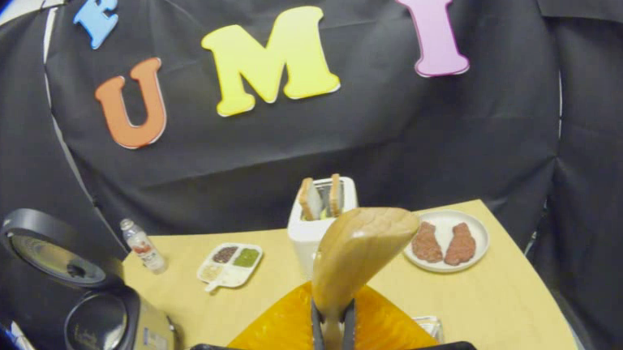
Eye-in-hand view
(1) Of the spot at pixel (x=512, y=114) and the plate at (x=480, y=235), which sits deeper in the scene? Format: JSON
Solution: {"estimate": "spot at pixel (x=512, y=114)"}
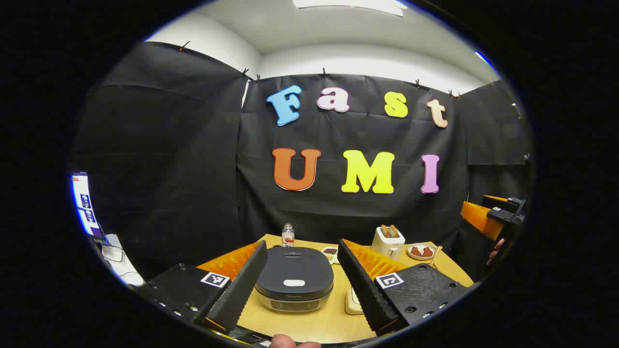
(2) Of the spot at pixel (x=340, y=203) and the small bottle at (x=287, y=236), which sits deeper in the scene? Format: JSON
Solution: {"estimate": "spot at pixel (x=340, y=203)"}
